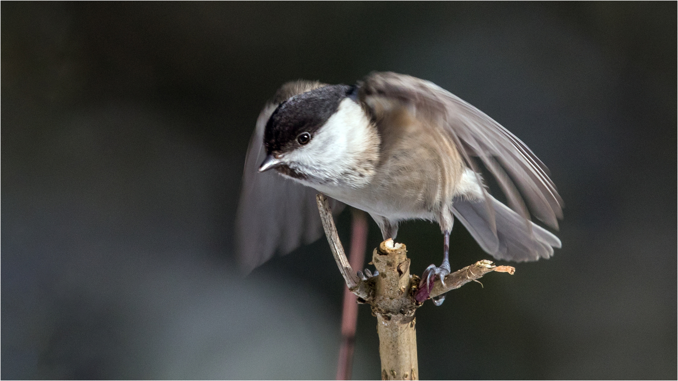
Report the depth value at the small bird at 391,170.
Looks like 0.236 m.

